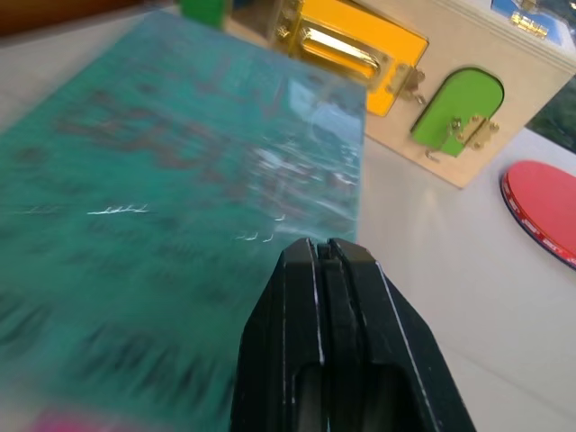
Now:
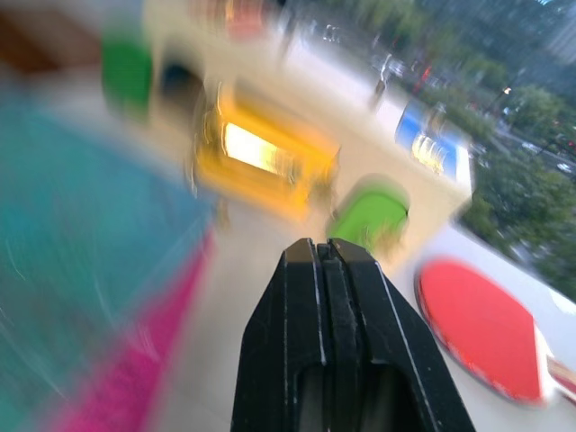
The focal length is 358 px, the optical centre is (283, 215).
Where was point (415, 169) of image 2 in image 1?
[515, 34]
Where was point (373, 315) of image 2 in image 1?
on the gripper
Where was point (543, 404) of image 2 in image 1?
out of view
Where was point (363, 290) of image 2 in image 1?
on the gripper
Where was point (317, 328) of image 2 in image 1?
on the gripper
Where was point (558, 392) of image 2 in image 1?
out of view
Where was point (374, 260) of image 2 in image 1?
on the gripper
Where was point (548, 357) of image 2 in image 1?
out of view
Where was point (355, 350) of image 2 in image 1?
on the gripper
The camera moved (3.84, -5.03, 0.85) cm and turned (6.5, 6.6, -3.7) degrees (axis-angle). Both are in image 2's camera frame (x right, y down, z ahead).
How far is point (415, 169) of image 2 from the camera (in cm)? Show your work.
In image 1: (515, 34)
Lens distortion: small
Without the rotation = (515, 34) rotated by (-6.5, -6.6, 3.7) degrees = (460, 104)
Disparity in y = 104 - 169 = -65 px
Pixels from centre = 104 - 215 = -111 px
Depth = (focal length × move down - pixels from centre × move ahead) / disparity = (358 × (-5.03) - (-111) × 0.85) / (-65) = (-1800.74 - (-94.35)) / (-65) = -1706.39 / (-65) = 26.3 cm
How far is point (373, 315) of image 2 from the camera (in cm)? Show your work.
In image 1: it moves with the camera, so can't triangulate
Depth by eye ≈ 6.3 cm
